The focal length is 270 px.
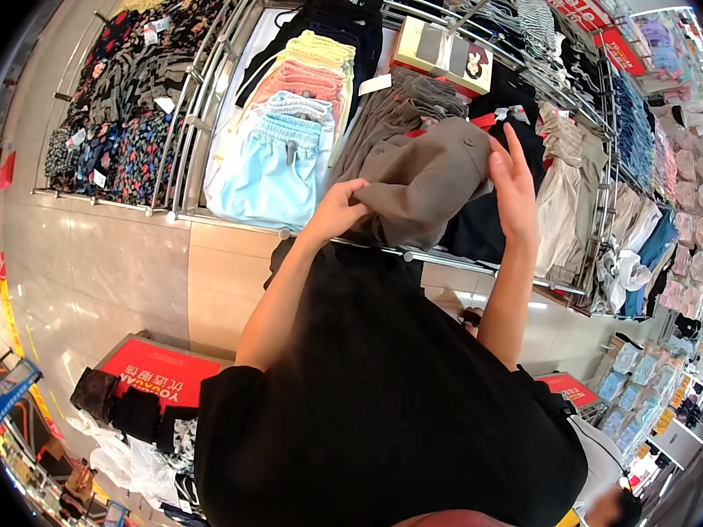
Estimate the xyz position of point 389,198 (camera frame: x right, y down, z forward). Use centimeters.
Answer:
(5.6, -9.7, 39.3)

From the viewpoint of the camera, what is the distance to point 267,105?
51.8cm

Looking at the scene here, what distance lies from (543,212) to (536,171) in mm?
227

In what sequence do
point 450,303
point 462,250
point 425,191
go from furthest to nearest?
point 450,303 → point 462,250 → point 425,191

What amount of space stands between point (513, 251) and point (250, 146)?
0.583 meters

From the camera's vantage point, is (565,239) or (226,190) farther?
(565,239)

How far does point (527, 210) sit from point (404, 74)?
475mm

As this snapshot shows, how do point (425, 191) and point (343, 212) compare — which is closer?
point (425, 191)

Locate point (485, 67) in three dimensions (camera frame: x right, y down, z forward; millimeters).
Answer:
(388, -587, 571)

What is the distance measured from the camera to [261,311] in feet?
1.244

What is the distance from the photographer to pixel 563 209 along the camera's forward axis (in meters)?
0.742

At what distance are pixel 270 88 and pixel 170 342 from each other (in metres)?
1.516

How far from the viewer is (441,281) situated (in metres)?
1.675

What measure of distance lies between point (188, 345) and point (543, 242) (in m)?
1.871

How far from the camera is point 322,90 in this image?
0.525 meters

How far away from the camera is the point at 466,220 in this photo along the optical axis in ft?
2.251

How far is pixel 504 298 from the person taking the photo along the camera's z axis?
351 mm

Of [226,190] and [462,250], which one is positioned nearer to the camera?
[226,190]

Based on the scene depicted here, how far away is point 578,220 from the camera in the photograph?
791 millimetres

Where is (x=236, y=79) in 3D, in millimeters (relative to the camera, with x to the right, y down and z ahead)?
(-332, -517, 579)

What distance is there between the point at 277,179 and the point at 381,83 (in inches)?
13.97

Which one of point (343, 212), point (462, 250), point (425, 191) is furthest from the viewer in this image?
point (462, 250)

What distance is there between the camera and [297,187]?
0.618 meters
